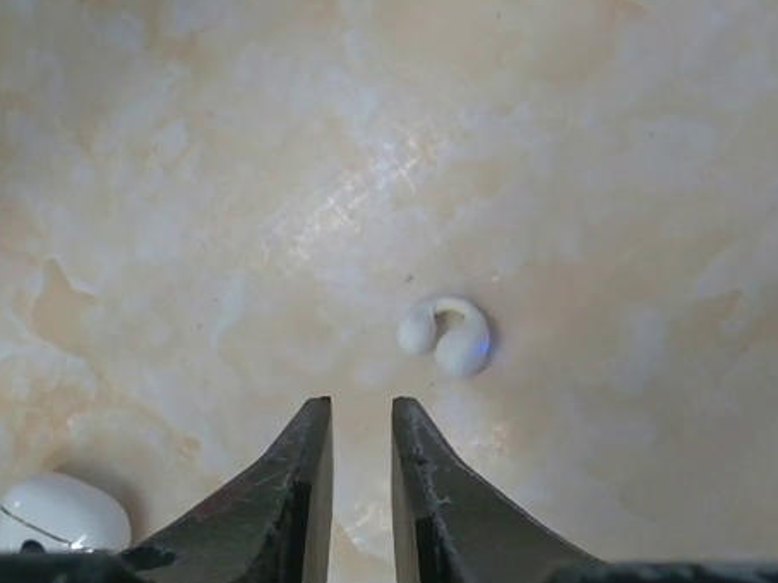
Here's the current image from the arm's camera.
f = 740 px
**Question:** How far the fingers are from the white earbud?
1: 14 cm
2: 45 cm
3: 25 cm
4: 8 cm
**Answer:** 4

